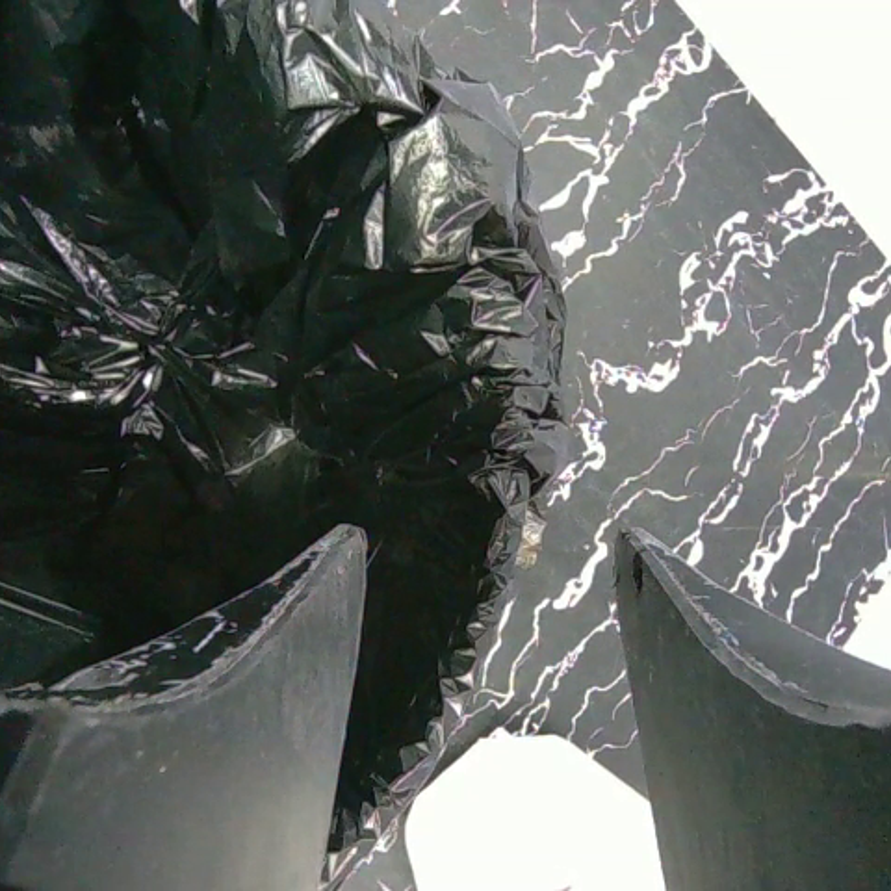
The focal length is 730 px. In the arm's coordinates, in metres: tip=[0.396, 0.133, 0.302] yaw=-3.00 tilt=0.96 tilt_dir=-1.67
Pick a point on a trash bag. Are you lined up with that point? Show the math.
Trash bag: at (125, 167)
Spot straight below the gripper: (466, 542)
Gap right in the image ≈ -0.089 m
Gap up in the image ≈ 0.121 m
Image right, in the arm's axes = (cos(yaw), sin(yaw)) = (cos(-3.00), sin(-3.00)) = (-0.990, -0.141)
Image up, in the arm's axes = (-sin(yaw), cos(yaw)) = (0.141, -0.990)
Move = gap right × image right + gap up × image up = -0.089 × (-0.990, -0.141) + 0.121 × (0.141, -0.990) = (0.105, -0.107) m
Target = tip + move = (0.396, 0.133) + (0.105, -0.107) = (0.501, 0.026) m
Distance to move = √(0.105² + (-0.107)²) = 0.150 m
Lined up (within 0.02 m)? 0.150 ≥ 0.02, so no
